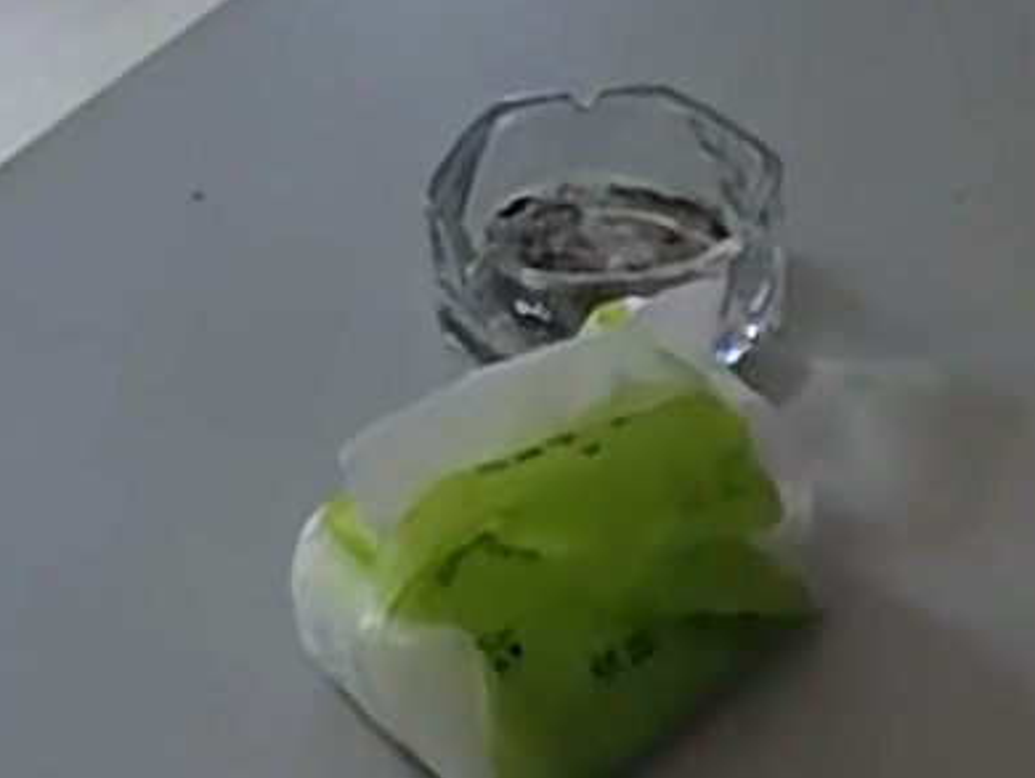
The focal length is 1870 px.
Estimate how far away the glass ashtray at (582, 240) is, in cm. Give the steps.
Edges: (426, 224), (783, 224)
True size ~ 11.7 cm
Size in the image = 783 - 426 = 357 px
Depth = focal length * true size / size in the image = 1870 * 11.7 / 357 = 61.3 cm
